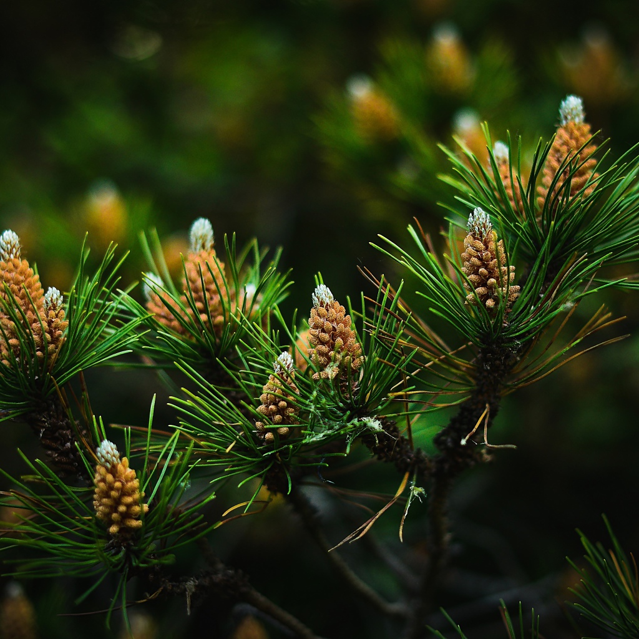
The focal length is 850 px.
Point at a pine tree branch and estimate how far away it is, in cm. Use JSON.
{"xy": [337, 560], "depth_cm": 40.2}
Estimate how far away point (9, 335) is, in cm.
35.8
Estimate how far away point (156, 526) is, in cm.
34.9
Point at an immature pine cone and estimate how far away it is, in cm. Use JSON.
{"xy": [193, 282], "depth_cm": 39.0}
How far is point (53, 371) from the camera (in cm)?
36.6
